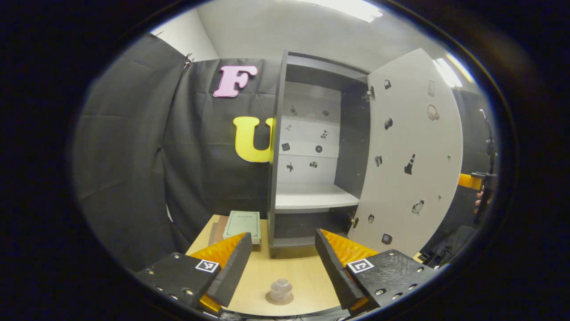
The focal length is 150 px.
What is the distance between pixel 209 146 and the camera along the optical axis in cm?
80.9

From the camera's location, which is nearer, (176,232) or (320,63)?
(320,63)

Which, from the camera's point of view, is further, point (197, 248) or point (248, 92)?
point (248, 92)

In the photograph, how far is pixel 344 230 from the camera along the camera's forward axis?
1.948ft

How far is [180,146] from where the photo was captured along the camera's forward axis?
0.753m

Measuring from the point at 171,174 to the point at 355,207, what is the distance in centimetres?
111.0

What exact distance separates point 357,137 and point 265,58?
979mm

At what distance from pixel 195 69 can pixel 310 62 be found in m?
0.923

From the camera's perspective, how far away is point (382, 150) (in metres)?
0.413

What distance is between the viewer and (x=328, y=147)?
2.504 ft

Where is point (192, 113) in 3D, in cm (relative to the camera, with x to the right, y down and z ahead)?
(-62.0, -35.9, 75.8)

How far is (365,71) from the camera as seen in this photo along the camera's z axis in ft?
1.392

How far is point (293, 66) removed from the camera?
0.432 m

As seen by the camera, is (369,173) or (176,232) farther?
(176,232)

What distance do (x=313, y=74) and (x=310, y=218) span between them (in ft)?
2.692

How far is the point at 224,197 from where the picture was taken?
0.859m

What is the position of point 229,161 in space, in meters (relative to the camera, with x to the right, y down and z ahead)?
(-0.347, 0.009, 0.846)
